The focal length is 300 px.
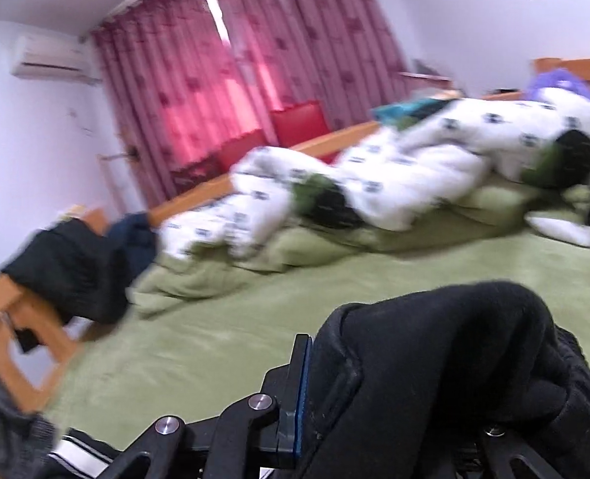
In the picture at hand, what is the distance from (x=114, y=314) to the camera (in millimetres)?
893

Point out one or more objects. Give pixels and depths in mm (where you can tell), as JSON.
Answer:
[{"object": "pants", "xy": [448, 358]}, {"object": "white flower-print duvet", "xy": [423, 172], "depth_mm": 518}, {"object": "striped cuff", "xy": [78, 457]}]

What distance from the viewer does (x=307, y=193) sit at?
0.685m

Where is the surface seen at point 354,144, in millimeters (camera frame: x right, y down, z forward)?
(184, -305, 922)

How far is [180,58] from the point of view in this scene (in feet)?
6.534

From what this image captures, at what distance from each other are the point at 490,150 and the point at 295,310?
492 millimetres

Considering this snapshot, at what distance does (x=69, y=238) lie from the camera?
0.814m

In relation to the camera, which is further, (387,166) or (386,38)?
(386,38)

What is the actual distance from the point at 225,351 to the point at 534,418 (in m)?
0.549

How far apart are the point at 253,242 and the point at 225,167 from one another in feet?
5.354

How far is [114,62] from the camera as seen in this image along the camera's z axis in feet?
6.435

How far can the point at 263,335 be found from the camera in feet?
1.791

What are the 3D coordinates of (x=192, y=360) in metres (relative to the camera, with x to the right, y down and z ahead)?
(-0.210, 0.236, 0.551)

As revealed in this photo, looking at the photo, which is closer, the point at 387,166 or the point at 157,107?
the point at 387,166

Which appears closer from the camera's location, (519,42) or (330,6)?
(519,42)

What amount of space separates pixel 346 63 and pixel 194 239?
6.417 feet

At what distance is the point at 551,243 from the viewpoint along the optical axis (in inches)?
16.73

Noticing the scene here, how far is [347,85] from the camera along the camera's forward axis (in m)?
2.091
